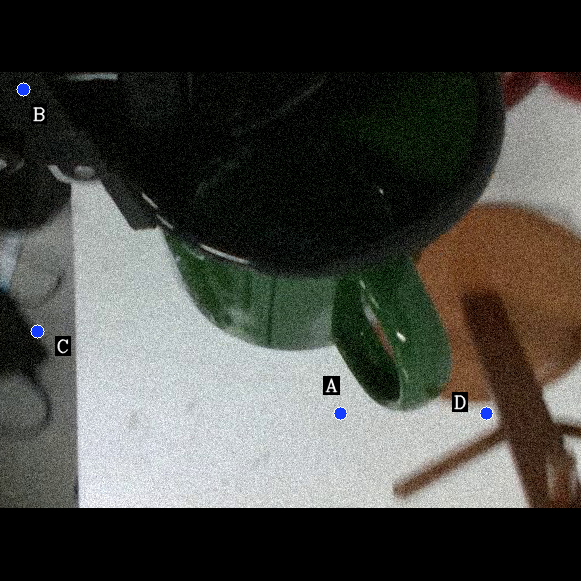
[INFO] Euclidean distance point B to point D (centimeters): 46.1
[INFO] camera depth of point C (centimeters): 128.4
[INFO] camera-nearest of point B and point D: point B
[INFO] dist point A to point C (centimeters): 90.6
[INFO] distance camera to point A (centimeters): 52.8
